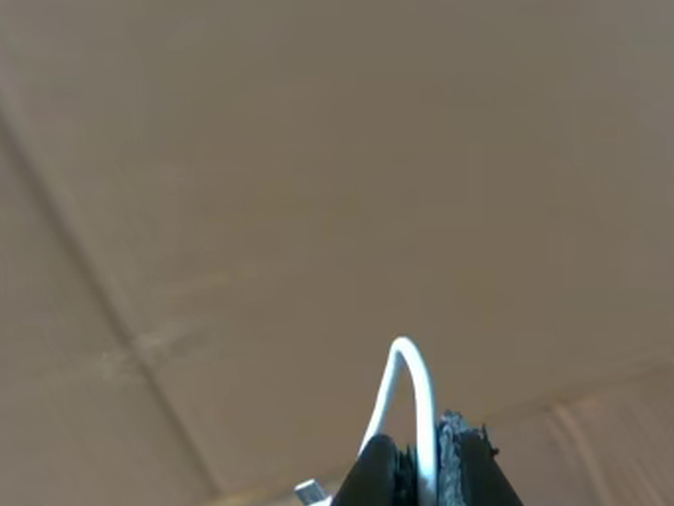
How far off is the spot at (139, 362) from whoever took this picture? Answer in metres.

Approximately 0.387 metres.

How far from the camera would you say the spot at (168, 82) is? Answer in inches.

About 11.3 inches from the camera.

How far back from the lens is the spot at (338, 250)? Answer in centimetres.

I'd estimate 36.6 centimetres.

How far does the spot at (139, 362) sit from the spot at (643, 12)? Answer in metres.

Somewhere around 0.337 metres.

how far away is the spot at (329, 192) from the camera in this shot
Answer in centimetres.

It's 34.0 centimetres away.

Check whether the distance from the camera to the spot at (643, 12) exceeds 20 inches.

No.

